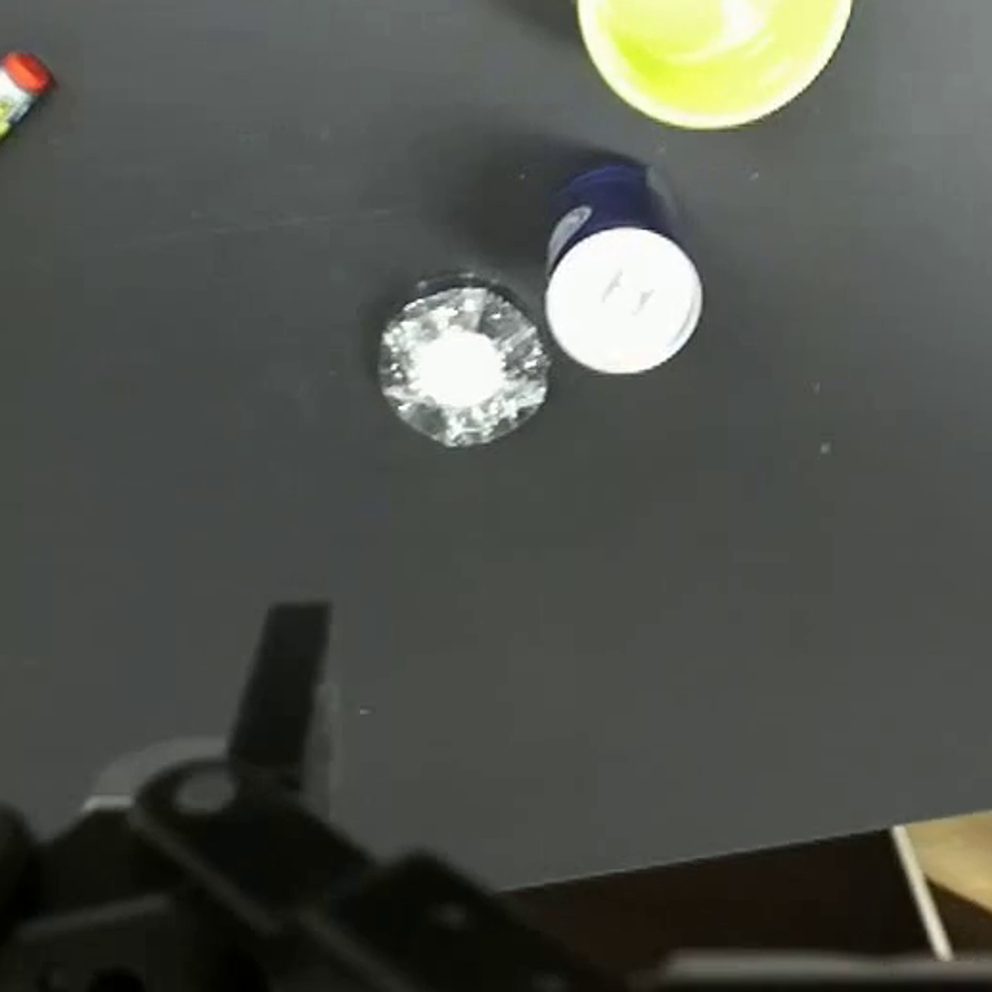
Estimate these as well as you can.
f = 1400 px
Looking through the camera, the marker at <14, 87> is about 21.7 inches away.
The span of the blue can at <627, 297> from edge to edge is 2.0 inches.
